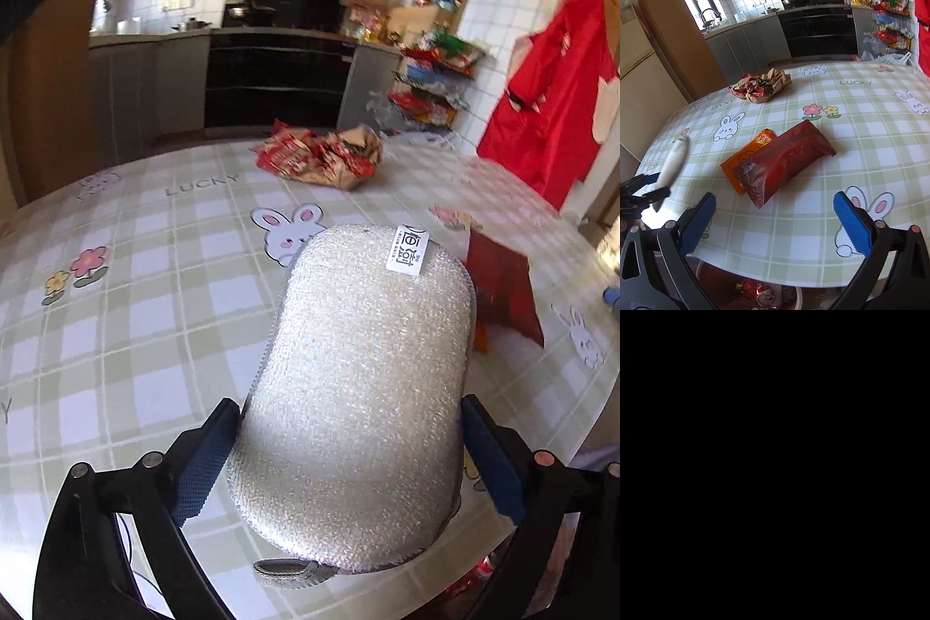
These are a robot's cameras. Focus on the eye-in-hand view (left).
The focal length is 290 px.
Input: Depth estimate for the white scrubbing sponge located at (363, 382), please.
a. 100 millimeters b. 211 millimeters
Output: a
Input: Determine the physical width of the small white label located at (408, 251).
a. 30 millimeters b. 15 millimeters c. 61 millimeters
Output: b
Input: Could you estimate how far the small white label located at (408, 251) is from the camera?
a. 123 millimeters b. 66 millimeters
Output: a
